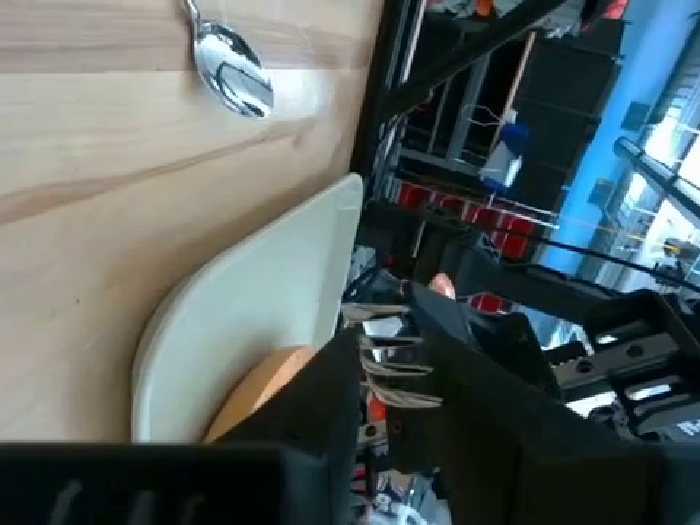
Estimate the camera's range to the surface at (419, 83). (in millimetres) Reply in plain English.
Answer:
The surface at (419, 83) has a depth from the camera of 458mm.
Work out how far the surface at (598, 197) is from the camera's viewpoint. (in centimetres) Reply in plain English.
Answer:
From the viewpoint of this photo, the surface at (598, 197) is 432.2cm away.
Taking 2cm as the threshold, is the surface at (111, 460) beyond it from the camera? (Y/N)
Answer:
Y
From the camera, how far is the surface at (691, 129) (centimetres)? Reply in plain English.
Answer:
The depth of the surface at (691, 129) is 372.1cm.
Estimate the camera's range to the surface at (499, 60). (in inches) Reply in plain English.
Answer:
The surface at (499, 60) lies at roughly 132.3in from the camera.
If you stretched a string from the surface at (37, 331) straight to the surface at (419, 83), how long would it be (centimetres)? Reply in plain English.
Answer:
The direct distance between the surface at (37, 331) and the surface at (419, 83) works out to 39.2cm.
